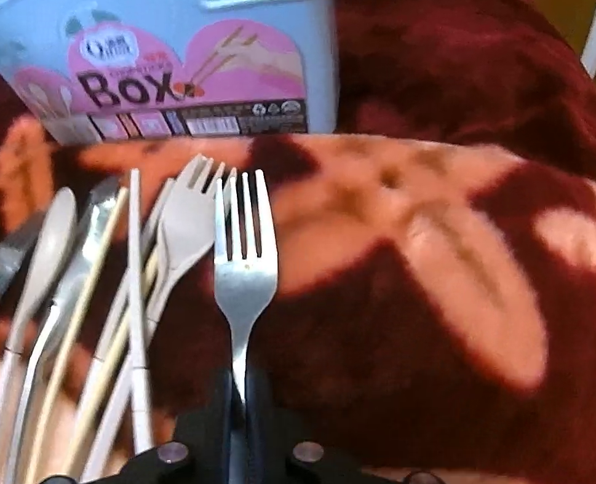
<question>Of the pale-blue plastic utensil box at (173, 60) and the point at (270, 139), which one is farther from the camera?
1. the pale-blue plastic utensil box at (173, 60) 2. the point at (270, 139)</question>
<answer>2</answer>
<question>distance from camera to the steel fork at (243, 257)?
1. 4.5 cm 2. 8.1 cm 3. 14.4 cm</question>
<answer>3</answer>
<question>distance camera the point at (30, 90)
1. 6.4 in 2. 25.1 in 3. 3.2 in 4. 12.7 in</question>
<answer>1</answer>
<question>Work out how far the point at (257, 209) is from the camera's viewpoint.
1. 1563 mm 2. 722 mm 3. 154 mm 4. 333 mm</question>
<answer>3</answer>
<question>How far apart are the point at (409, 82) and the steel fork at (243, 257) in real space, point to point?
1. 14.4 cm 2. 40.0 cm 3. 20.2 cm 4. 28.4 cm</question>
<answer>1</answer>
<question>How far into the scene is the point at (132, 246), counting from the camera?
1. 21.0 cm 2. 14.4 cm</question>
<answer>2</answer>
